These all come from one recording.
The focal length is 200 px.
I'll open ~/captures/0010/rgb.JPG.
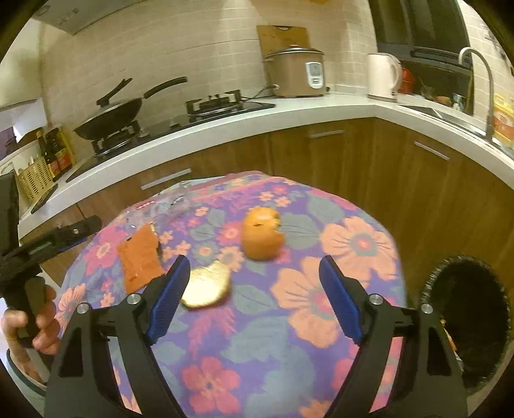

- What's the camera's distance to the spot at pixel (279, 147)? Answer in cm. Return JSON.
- {"value_cm": 55.4}
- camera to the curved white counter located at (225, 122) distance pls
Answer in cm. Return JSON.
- {"value_cm": 46.0}
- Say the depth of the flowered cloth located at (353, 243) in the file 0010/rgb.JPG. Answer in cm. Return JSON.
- {"value_cm": 23.6}
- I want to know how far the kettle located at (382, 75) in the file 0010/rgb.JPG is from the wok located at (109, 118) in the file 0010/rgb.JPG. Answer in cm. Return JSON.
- {"value_cm": 111.5}
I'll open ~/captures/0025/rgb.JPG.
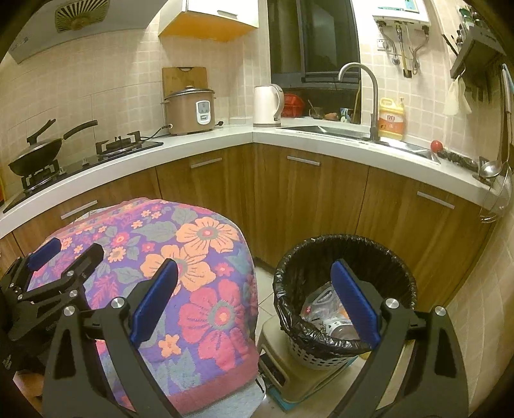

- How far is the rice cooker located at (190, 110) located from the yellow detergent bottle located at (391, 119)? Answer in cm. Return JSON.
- {"value_cm": 101.4}
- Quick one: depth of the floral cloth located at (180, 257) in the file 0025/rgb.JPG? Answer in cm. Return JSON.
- {"value_cm": 28.7}
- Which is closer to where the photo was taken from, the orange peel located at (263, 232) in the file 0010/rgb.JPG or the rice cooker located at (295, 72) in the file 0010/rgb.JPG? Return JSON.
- {"value": "orange peel"}
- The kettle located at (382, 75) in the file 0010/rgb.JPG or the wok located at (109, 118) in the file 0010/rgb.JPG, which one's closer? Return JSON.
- {"value": "wok"}
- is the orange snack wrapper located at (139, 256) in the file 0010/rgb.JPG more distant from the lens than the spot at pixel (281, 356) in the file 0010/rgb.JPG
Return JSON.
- {"value": true}
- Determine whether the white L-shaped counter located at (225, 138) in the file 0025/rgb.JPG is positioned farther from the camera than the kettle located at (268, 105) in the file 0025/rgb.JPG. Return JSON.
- {"value": false}
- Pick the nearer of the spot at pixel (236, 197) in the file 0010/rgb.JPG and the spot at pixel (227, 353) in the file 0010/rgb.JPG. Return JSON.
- {"value": "spot at pixel (227, 353) in the file 0010/rgb.JPG"}
